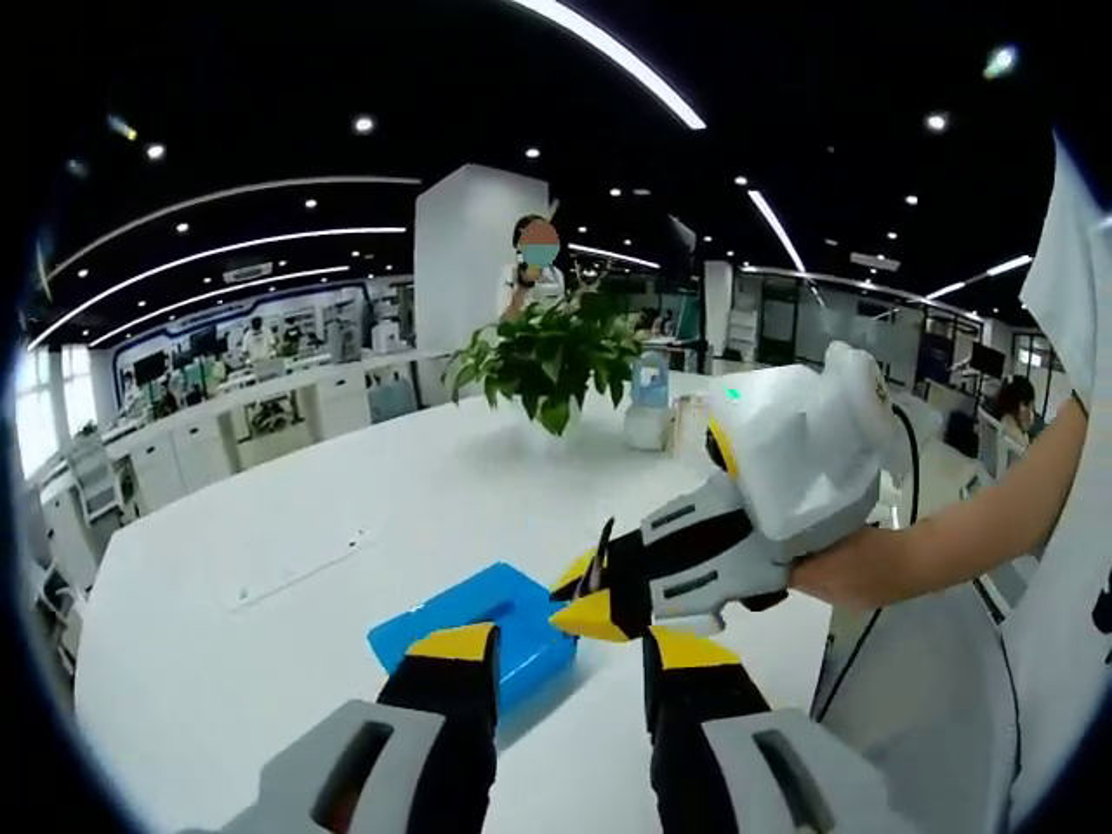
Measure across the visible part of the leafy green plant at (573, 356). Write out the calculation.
Physical span ≈ 34.1 cm
Opposite edges: (487, 397), (635, 328)
Apparent span = √((635 − 487)² + (397 − 328)²) = 163 px
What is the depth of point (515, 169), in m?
2.553
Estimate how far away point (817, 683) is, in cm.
24.3
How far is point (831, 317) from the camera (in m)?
4.572
